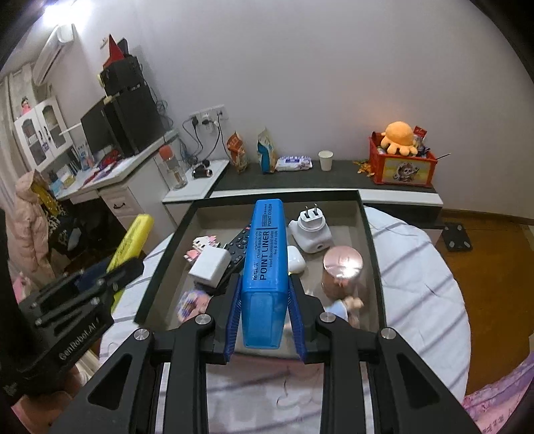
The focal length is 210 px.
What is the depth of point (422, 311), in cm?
18.6
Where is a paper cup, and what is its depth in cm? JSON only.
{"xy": [325, 156], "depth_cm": 97.0}
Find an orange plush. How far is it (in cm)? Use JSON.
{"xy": [399, 134], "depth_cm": 70.6}
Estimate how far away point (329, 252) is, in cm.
22.6
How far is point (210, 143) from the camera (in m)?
1.175
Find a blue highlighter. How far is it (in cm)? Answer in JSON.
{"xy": [266, 282], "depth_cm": 10.3}
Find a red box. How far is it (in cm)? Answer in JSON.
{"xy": [392, 169], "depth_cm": 79.3}
